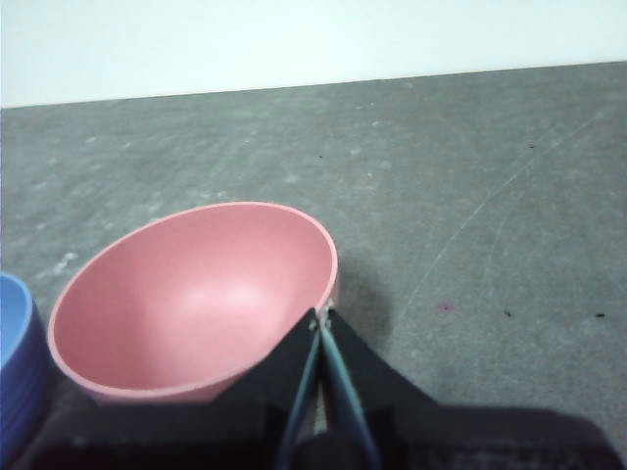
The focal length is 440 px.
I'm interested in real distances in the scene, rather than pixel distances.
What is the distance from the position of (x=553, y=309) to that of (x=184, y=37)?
70.0 centimetres

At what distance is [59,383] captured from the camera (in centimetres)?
28.0

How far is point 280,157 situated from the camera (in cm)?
52.0

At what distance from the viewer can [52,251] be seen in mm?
408

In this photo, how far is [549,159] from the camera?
43.2 cm

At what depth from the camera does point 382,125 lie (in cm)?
55.8

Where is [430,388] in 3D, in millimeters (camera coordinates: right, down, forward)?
(60, 85, 242)

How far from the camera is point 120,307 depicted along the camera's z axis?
0.23 meters

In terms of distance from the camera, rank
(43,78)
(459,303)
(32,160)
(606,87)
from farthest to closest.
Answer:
(43,78) → (32,160) → (606,87) → (459,303)

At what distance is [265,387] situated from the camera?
8.5 cm

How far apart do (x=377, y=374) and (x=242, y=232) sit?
197mm

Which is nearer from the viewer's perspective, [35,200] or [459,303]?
[459,303]

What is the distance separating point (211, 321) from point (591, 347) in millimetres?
222

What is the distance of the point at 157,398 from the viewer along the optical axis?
133 millimetres

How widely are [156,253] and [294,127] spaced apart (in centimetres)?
36.3

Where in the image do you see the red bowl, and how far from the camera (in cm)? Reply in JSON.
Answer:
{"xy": [196, 294], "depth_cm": 27.8}

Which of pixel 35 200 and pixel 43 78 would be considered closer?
pixel 35 200

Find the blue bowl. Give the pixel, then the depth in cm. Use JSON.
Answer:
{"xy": [19, 376], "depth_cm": 21.2}

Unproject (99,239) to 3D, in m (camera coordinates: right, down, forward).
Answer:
(-0.208, 0.005, 0.416)
